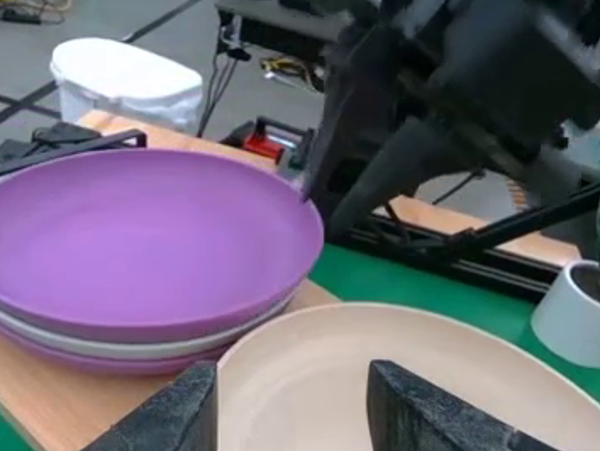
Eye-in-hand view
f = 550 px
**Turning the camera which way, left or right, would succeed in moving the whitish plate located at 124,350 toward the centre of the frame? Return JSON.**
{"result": "left"}

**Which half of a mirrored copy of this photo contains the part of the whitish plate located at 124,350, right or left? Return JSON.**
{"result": "right"}

